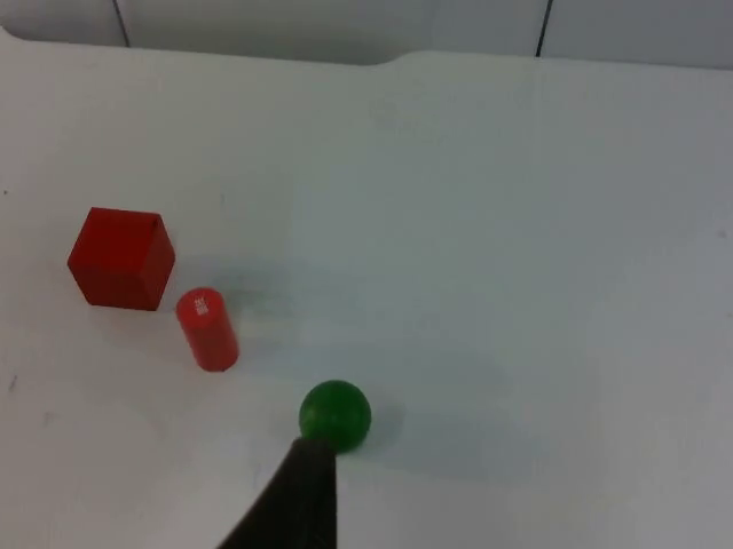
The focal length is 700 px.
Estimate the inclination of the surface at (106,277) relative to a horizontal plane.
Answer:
~89 degrees
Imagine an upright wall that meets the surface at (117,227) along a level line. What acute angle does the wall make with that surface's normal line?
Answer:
~1 degree
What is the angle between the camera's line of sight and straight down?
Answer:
~37 degrees
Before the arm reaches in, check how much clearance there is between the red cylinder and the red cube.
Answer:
~45 millimeters
